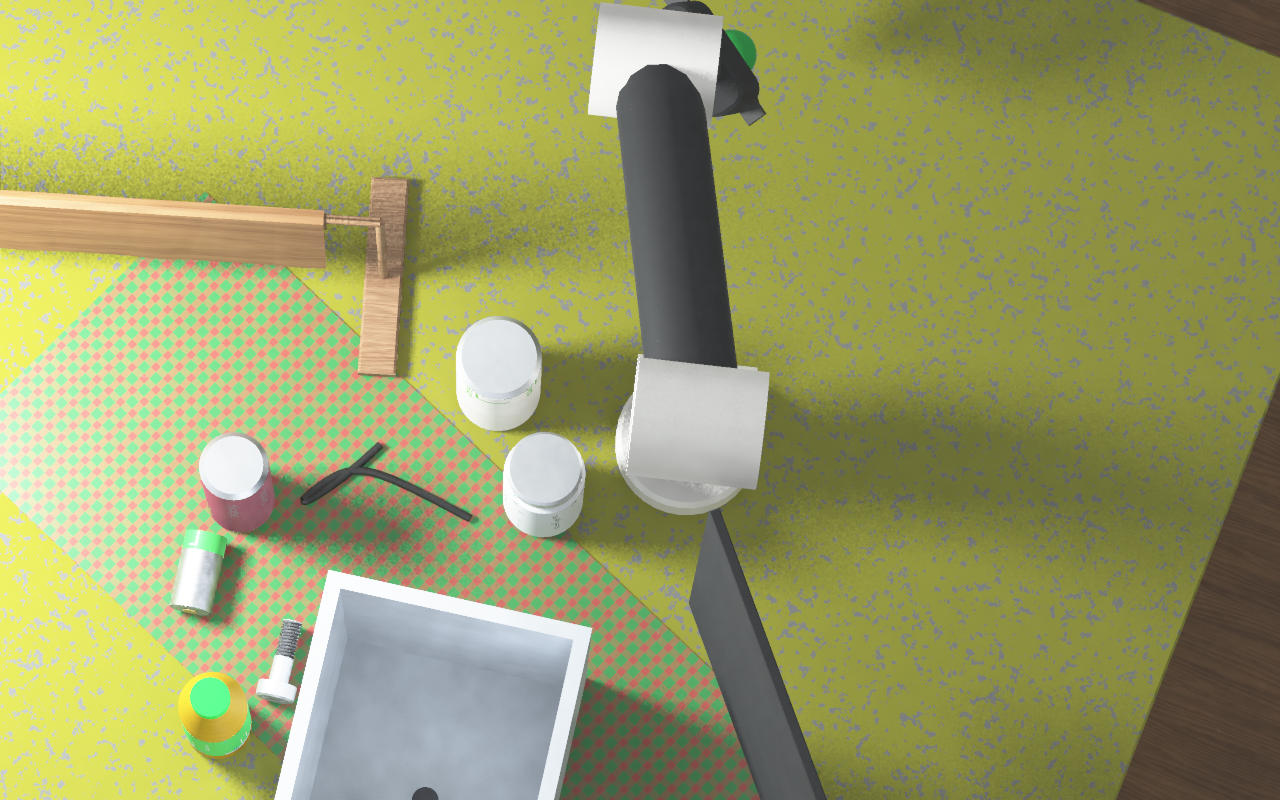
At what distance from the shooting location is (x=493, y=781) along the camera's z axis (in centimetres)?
415.3

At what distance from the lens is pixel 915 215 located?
4.267 meters

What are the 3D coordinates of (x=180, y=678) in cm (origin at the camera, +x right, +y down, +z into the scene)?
(-35.8, 21.7, 416.7)

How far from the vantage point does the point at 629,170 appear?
3.906 m

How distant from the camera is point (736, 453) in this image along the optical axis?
3739 mm

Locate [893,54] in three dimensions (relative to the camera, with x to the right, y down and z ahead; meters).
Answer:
(0.203, -0.277, 4.295)

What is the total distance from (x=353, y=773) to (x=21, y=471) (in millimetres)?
355

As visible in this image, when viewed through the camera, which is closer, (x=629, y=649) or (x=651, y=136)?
(x=651, y=136)

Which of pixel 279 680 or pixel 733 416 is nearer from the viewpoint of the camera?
pixel 733 416

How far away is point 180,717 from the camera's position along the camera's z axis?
4.063 metres

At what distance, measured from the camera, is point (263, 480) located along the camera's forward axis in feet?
13.348

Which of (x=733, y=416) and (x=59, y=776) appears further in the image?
(x=59, y=776)

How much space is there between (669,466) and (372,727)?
1.681 ft

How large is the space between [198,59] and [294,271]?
191 millimetres

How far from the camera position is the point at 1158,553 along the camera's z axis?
13.820ft

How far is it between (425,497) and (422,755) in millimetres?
204

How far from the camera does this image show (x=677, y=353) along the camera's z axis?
12.395ft
